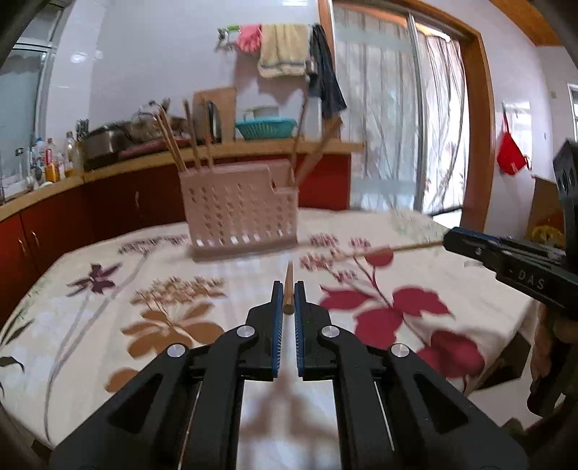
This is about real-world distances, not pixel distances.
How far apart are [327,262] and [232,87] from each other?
1.167 m

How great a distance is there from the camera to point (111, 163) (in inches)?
30.87

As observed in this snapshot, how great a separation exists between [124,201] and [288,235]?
28.33 inches

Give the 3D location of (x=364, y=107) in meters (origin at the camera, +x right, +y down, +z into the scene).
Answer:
(0.517, -0.861, 1.292)

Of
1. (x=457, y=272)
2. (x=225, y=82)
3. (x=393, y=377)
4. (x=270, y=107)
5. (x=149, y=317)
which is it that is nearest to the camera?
(x=393, y=377)

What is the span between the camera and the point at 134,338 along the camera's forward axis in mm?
181

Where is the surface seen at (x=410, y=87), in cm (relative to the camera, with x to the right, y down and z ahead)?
(90.2, -108.2, 121.1)

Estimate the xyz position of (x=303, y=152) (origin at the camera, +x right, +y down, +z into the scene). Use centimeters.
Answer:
(4.5, -24.8, 65.0)

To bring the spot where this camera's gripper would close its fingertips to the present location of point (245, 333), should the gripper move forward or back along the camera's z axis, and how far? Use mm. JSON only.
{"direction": "back", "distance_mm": 56}

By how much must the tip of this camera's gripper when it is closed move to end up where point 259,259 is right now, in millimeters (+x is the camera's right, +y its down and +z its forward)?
(-48, 6, 225)

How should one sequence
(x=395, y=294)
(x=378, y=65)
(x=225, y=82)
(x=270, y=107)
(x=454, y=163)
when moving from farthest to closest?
1. (x=454, y=163)
2. (x=378, y=65)
3. (x=225, y=82)
4. (x=270, y=107)
5. (x=395, y=294)

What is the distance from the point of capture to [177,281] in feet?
0.961

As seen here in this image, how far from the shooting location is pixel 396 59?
3.716ft

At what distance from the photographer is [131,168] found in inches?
24.91

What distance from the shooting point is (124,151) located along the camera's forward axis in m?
0.732

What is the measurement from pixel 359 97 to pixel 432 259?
137.2cm

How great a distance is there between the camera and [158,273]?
1.017 ft

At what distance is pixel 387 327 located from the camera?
0.678 feet

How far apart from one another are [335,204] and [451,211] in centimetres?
161.7

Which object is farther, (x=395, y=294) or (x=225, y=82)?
(x=225, y=82)

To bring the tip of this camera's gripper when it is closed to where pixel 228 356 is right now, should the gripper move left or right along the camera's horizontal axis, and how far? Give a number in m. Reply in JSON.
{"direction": "left", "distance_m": 0.020}

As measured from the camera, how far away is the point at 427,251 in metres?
0.357

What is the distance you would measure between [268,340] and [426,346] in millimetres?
190

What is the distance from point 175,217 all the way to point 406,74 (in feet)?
5.802

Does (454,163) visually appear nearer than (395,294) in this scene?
No

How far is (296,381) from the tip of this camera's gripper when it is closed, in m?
0.093

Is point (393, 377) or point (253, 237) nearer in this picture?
point (393, 377)
